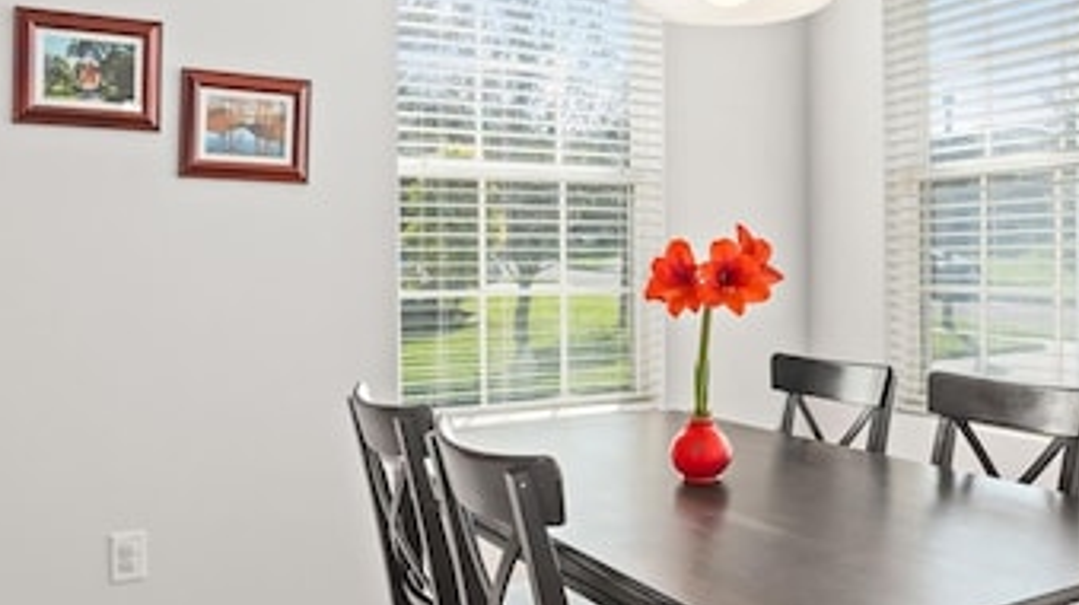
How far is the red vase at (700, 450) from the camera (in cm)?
204.1
